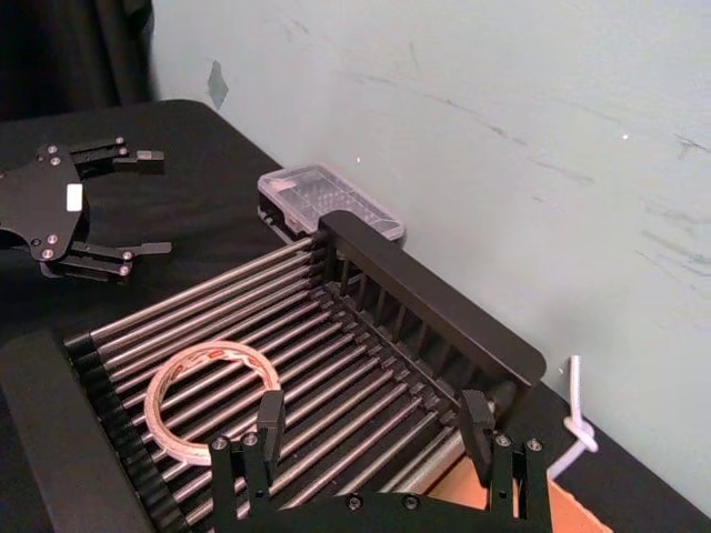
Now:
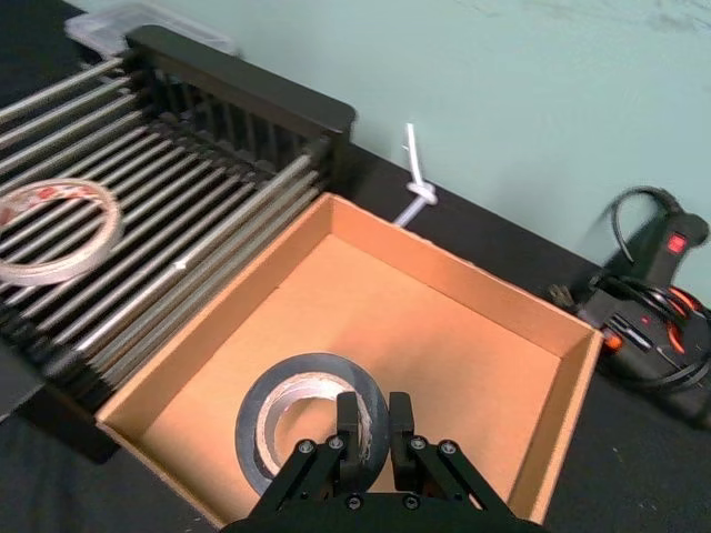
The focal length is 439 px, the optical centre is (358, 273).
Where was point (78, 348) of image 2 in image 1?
out of view
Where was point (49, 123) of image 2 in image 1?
[237, 291]
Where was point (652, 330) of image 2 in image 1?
out of view
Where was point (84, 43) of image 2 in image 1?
[269, 198]
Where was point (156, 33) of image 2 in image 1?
[347, 222]
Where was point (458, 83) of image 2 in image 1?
[650, 343]
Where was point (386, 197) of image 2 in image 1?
[539, 432]
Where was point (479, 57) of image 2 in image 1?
[686, 330]
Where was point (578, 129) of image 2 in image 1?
out of view
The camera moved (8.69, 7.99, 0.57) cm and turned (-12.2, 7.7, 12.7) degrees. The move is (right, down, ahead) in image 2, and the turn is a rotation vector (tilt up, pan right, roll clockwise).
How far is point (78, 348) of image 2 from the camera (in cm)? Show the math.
Same point in image 1: out of view, so can't triangulate
Estimated depth ≈ 19.0 cm
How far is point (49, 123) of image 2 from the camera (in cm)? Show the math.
Same point in image 1: (237, 291)
Lens distortion: small
Without the rotation = (237, 291) rotated by (12.2, -7.7, -12.7) degrees = (167, 231)
Parallax in x = 167 - 49 = 118 px
Pixels from centre = 167 - 358 = -191 px
Depth = (focal length × move right - pixels from centre × move ahead) / parallax = (439 × 8.69 - (-191) × 0.57) / 118 = (3814.91 - (-108.87)) / 118 = 3923.78 / 118 = 33.3 cm
